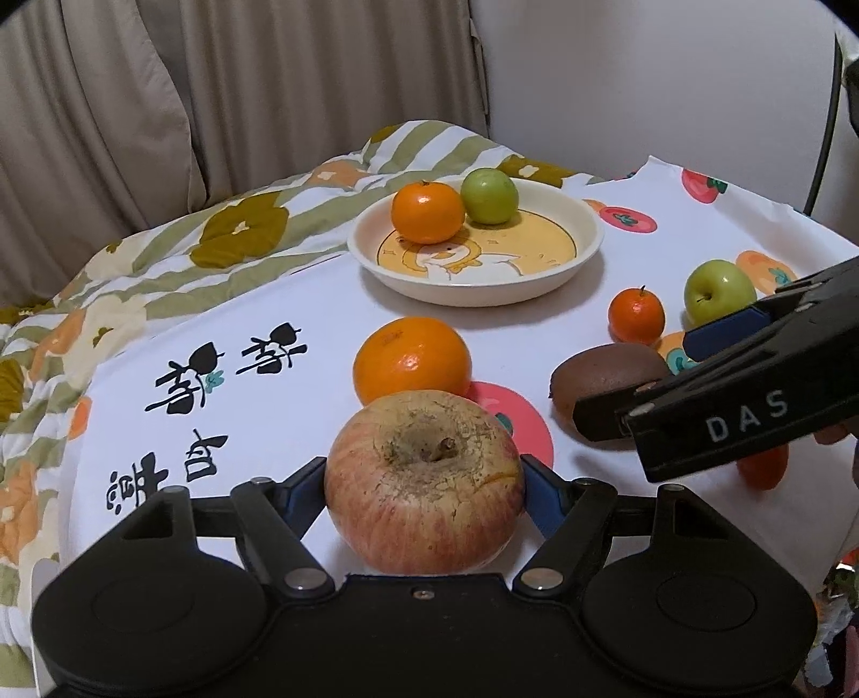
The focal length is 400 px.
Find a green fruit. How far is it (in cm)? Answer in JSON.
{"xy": [490, 195], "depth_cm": 31.5}
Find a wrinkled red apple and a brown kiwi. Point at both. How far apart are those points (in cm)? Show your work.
Wrinkled red apple: pixel (424, 481), depth ≈ 11.3 cm
Brown kiwi: pixel (610, 366), depth ≈ 17.4 cm
Difference across the image ≈ 9.4 cm
Depth difference = 17.4 - 11.3 = 6.1 cm
Total distance = √(difference across the image² + depth difference²) = √(9.4² + 6.1²) = 11.2 cm
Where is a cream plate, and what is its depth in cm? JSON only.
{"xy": [517, 260], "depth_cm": 29.6}
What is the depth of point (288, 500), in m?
0.105
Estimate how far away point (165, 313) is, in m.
0.652
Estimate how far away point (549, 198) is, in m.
0.330
